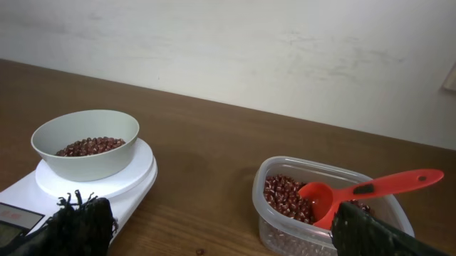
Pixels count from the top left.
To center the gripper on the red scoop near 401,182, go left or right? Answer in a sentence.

The red scoop near 401,182 is positioned to the gripper's right.

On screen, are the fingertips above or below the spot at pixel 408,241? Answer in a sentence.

The fingertips appear above the spot at pixel 408,241 in the image.

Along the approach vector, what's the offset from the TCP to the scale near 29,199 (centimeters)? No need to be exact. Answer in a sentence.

To be level with the scale near 29,199, the gripper must still advance 13cm.

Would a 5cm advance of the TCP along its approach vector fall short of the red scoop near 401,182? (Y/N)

Y.

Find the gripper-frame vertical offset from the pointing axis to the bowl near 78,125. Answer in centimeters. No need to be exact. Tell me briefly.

The gripper should go 7cm down.

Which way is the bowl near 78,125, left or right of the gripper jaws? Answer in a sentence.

The lateral correction needed for the bowl near 78,125 is to the left.

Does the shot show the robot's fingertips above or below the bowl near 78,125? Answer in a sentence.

The robot's fingertips appear below the bowl near 78,125 in the shot.

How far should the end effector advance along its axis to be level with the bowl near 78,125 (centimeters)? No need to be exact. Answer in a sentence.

In the gripper's forward direction, the gap from the tips to the bowl near 78,125 measures 23cm.

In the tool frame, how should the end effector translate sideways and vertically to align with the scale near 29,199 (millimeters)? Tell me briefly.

Shift 230mm left and 117mm down.

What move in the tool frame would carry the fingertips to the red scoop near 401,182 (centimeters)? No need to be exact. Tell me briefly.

The gripper should go 15cm right, 5cm down and 9cm forward.

